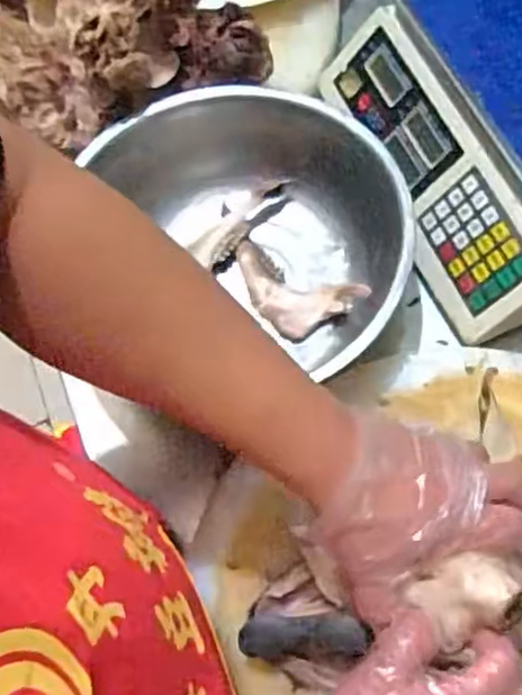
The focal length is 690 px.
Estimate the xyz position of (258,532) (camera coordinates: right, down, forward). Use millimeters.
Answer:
(1, 143, 540)

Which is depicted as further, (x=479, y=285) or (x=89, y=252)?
(x=479, y=285)

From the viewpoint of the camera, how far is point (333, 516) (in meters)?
0.393

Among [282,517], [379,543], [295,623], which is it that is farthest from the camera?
[282,517]

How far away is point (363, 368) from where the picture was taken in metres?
0.586

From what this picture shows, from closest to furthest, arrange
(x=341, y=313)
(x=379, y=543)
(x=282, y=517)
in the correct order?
(x=379, y=543)
(x=282, y=517)
(x=341, y=313)

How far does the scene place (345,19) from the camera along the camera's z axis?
2.688 feet

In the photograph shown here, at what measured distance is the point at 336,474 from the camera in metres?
0.389

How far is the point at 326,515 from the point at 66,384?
273 millimetres

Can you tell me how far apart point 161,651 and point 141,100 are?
48.1 cm

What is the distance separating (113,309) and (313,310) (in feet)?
0.946

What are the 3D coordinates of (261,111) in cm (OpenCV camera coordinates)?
(0.4, -21.7, 63.6)

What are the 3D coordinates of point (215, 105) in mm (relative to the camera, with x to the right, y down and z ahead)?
(-38, -223, 637)

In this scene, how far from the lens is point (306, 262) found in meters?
0.672

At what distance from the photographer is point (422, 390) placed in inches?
22.53

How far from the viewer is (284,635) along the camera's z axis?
0.475 m

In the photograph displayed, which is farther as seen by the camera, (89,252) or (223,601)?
(223,601)

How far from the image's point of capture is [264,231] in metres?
0.679

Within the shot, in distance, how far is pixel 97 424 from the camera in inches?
23.69

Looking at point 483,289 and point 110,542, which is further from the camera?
point 483,289

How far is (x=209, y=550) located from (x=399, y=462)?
0.206m

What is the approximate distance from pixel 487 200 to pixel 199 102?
27.5 cm

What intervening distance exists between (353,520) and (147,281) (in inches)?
6.87
